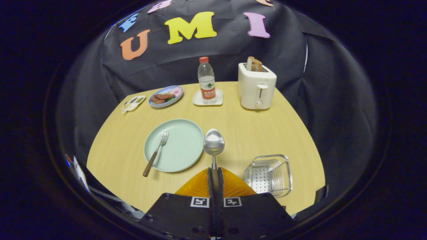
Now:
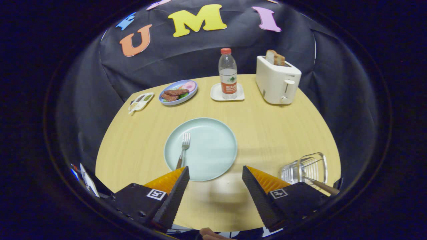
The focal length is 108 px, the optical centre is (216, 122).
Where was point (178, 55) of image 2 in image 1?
[170, 62]
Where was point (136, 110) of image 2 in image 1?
[128, 110]
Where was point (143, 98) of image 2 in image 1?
[136, 100]
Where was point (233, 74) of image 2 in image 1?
[210, 81]
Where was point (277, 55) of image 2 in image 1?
[255, 61]
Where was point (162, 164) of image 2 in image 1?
[142, 157]
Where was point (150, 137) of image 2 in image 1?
[136, 134]
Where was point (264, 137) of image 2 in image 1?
[233, 139]
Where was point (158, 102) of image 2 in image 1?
[148, 104]
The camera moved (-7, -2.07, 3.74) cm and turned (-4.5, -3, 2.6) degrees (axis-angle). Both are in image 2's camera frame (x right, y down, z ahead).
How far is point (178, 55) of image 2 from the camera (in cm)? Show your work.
Match in image 1: (170, 62)
Lens distortion: too large to triangulate
Depth ~ 56.0 cm
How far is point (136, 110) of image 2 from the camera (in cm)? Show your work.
Match in image 1: (128, 110)
Lens distortion: too large to triangulate
Depth ~ 47.3 cm
